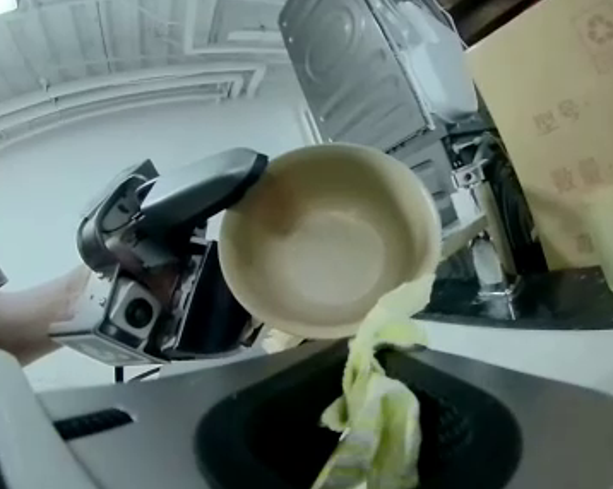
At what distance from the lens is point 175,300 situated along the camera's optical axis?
0.626ft

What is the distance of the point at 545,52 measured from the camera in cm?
15.8

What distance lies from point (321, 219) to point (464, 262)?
2.090 feet

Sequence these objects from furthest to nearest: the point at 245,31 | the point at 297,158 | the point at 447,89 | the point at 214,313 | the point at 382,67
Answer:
1. the point at 245,31
2. the point at 382,67
3. the point at 447,89
4. the point at 214,313
5. the point at 297,158

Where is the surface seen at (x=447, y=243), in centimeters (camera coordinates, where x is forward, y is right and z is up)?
(21.8, 13.0, -0.2)

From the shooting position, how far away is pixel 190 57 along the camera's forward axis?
1885 mm

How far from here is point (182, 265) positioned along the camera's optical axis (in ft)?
0.645

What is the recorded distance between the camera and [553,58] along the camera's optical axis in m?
0.155

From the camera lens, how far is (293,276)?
15.3 centimetres

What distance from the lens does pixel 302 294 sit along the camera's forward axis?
0.491 feet

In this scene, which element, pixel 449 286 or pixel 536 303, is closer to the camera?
pixel 536 303

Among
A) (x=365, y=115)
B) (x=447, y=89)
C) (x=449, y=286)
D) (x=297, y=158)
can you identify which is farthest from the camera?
(x=365, y=115)

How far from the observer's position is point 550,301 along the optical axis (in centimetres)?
20.2

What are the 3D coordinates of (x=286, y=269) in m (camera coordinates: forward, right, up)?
(0.155, -0.012, -0.015)

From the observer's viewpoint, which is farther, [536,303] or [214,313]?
[536,303]

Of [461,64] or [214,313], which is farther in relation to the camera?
[461,64]

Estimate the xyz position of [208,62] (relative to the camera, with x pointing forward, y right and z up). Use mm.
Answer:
(1906, -919, 1524)

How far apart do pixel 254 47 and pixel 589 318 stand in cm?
248.8

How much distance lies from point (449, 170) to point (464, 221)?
40.2cm

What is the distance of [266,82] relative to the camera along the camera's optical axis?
253.9 cm

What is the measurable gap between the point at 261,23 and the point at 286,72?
925 millimetres

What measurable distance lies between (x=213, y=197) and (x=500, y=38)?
352mm
